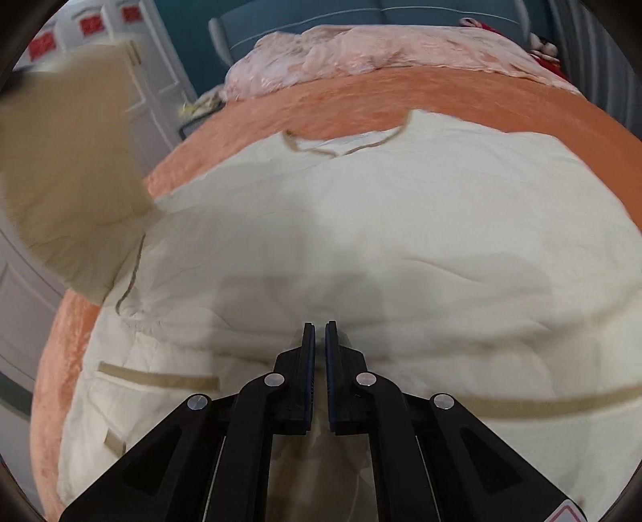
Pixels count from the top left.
Depth-wise, of the cream garment at x=361, y=225 and the bed at x=361, y=96, the nearer is the cream garment.
The spot at pixel x=480, y=271 is at a depth of four inches.
Measured point to point, the bed at x=361, y=96 and the cream garment at x=361, y=225 are nineteen inches apart.
Measured from the camera, the closer of the spot at pixel x=120, y=307 and the spot at pixel x=433, y=78 is the spot at pixel x=120, y=307.
